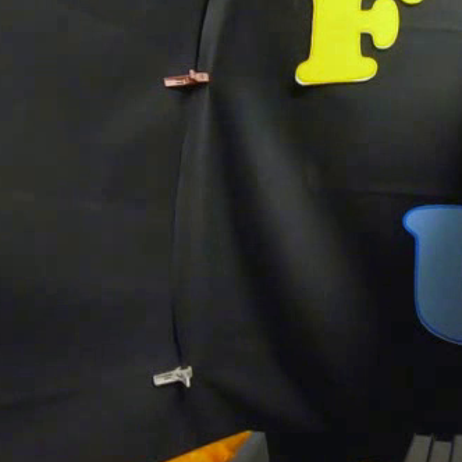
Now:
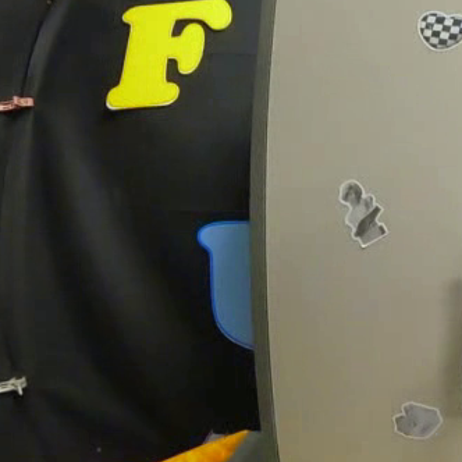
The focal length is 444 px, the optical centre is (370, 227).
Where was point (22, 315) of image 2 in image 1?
[194, 301]
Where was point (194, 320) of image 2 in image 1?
[390, 311]
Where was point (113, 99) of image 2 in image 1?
[303, 74]
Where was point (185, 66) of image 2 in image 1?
[381, 40]
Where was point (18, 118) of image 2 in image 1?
[193, 94]
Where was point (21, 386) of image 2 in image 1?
[187, 377]
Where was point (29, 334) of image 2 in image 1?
[201, 322]
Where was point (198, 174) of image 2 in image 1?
[403, 153]
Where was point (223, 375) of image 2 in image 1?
[418, 369]
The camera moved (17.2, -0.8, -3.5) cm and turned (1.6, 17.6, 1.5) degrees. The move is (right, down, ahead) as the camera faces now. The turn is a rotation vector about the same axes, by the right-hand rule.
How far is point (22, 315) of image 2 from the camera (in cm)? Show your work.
Same point in image 1: (194, 301)
Lens distortion: too large to triangulate
Estimated depth ≈ 79.0 cm
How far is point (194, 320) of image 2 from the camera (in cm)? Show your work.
Same point in image 1: (390, 311)
Lens distortion: too large to triangulate
Estimated depth ≈ 92.8 cm
